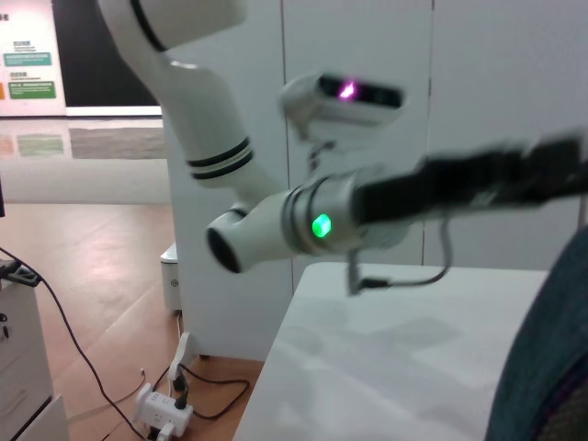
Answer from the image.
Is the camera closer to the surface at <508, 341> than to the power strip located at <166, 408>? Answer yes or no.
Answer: Yes.
